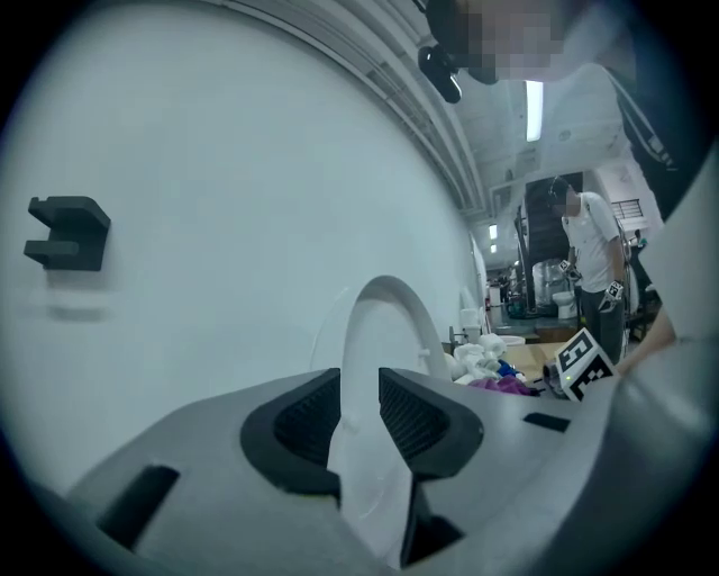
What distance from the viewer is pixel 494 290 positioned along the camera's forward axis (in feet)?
14.160

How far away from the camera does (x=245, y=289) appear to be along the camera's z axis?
1.049 feet

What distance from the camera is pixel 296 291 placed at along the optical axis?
407 mm

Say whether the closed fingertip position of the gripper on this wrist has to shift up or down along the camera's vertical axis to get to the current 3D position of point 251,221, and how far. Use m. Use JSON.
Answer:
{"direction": "up", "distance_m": 0.207}

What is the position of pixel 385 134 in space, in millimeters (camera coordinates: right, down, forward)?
(182, -1063, 932)

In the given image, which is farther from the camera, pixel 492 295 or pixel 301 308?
pixel 492 295

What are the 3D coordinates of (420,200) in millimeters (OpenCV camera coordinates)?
(454, -647, 1141)

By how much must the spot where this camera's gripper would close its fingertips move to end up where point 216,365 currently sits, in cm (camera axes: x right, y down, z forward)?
(-28.5, 9.6, 14.4)

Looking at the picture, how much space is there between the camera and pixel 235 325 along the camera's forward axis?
0.295 meters

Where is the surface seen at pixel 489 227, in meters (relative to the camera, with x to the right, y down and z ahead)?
(3.051, -1.414, 3.307)

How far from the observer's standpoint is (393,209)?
822 millimetres

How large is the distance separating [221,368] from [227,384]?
0.035 meters

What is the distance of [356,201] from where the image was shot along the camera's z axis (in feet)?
2.026

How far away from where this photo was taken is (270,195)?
14.66 inches

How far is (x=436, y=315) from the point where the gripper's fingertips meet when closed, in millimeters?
1091

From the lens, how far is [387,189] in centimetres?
80.4

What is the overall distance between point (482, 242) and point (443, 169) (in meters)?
3.244

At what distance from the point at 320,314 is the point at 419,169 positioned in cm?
153.0

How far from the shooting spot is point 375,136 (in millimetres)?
821

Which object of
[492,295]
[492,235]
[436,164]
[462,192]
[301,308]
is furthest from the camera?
[492,295]

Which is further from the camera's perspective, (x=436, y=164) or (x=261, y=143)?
(x=436, y=164)

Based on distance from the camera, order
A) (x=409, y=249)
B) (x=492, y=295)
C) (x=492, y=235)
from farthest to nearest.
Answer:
(x=492, y=295) → (x=492, y=235) → (x=409, y=249)

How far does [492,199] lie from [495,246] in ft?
7.886

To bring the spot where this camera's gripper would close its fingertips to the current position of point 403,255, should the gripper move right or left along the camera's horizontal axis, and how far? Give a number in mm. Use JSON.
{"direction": "right", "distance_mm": 216}

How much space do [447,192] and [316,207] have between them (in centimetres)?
230.9

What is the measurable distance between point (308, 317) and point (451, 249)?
168.1 centimetres

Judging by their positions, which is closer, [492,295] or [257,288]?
[257,288]
